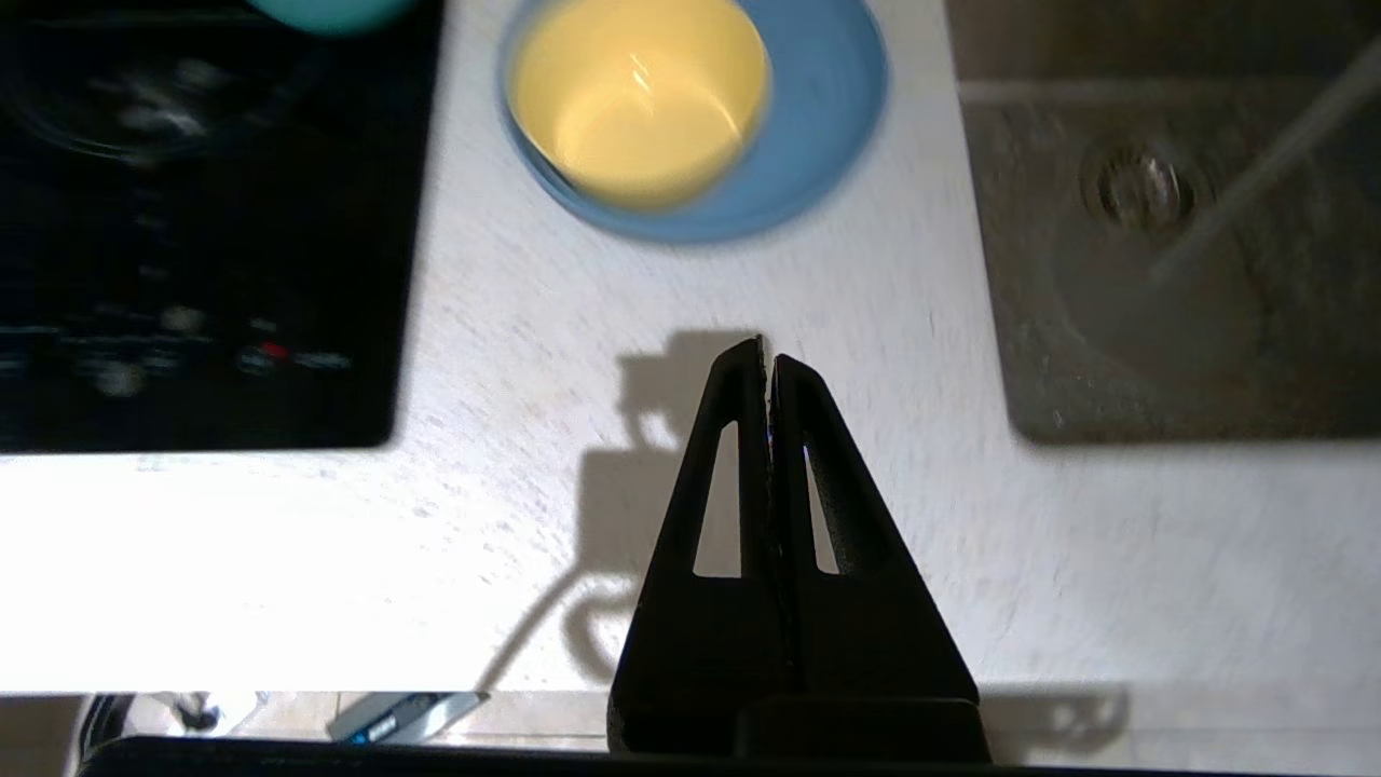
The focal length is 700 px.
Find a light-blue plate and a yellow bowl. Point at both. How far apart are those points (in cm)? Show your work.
Light-blue plate: at (822, 36), depth ≈ 36.6 cm
Yellow bowl: at (640, 73), depth ≈ 36.3 cm
Offset across the image ≈ 9.8 cm
Depth offset = 36.6 - 36.3 = 0.3 cm
Distance = √(offset across the image² + depth offset²) = √(9.8² + 0.3²) = 9.8 cm
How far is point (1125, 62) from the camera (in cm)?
60.3
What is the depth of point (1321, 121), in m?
0.611
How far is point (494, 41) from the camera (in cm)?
38.2
